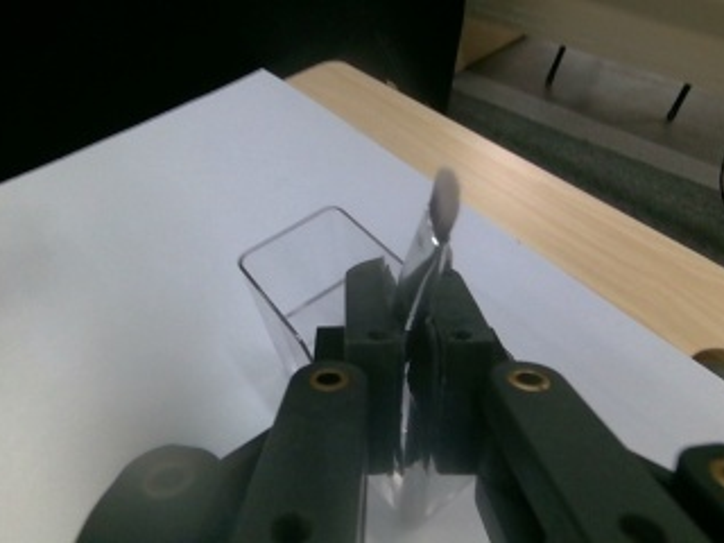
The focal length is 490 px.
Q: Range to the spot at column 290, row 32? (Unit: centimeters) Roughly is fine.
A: Around 92 cm.
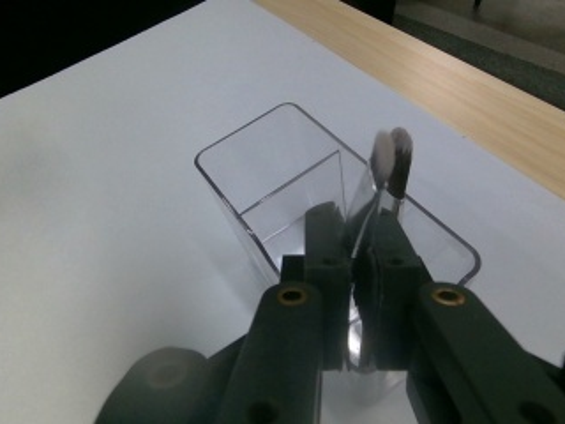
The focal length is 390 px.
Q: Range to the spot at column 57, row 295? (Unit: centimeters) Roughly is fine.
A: Around 28 cm.
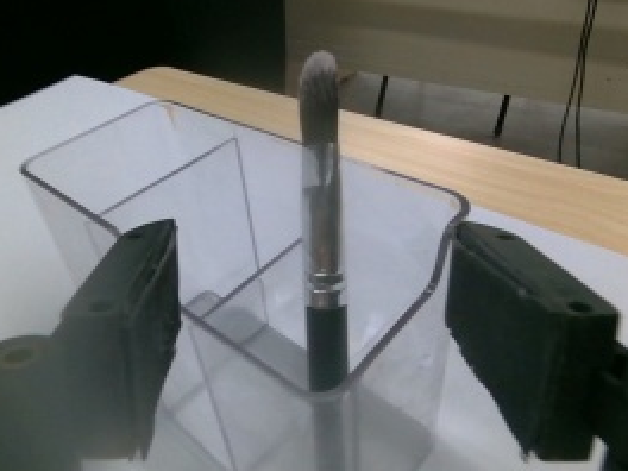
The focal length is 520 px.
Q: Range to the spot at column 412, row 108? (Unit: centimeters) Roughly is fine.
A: Around 193 cm.
